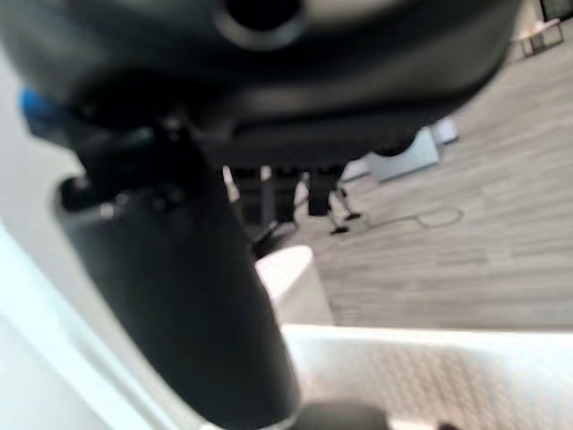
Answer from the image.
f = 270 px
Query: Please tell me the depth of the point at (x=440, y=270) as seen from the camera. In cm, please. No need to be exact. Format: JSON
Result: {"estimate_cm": 109}
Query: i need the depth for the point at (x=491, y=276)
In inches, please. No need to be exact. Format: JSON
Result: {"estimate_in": 37}
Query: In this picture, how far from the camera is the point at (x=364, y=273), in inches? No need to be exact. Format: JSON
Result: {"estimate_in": 53}
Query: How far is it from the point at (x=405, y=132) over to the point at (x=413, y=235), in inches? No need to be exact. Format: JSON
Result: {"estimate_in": 58}
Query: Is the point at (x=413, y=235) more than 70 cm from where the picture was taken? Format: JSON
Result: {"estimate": true}
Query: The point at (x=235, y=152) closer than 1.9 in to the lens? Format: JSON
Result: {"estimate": false}
